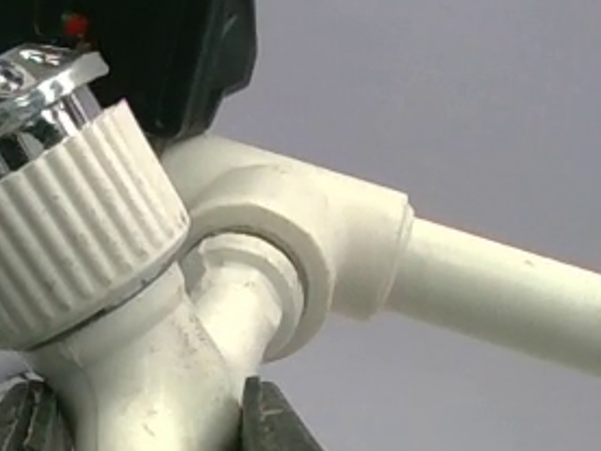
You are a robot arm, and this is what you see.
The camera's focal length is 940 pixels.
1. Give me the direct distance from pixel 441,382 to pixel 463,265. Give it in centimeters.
54.9
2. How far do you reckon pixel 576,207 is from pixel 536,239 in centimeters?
3.6
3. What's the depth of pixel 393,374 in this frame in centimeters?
77.3
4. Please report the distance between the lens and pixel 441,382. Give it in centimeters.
75.3
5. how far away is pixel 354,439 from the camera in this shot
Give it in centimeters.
80.1
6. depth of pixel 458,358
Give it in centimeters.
74.4
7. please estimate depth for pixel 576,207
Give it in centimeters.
68.2
